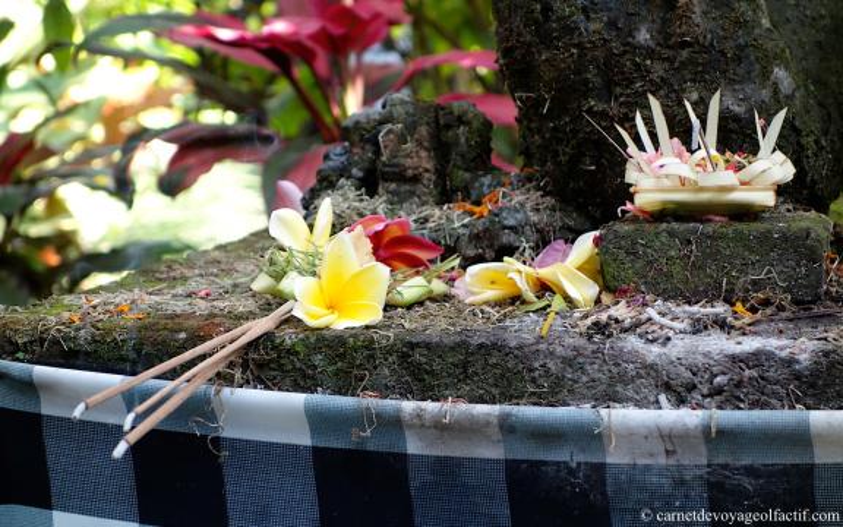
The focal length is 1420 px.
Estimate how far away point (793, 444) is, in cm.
94.4
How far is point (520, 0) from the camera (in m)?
1.26
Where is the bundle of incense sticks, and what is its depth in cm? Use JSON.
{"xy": [182, 381], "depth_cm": 100.0}
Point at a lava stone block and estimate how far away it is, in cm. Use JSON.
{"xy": [720, 256], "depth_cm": 108.3}
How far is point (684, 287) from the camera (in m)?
1.09
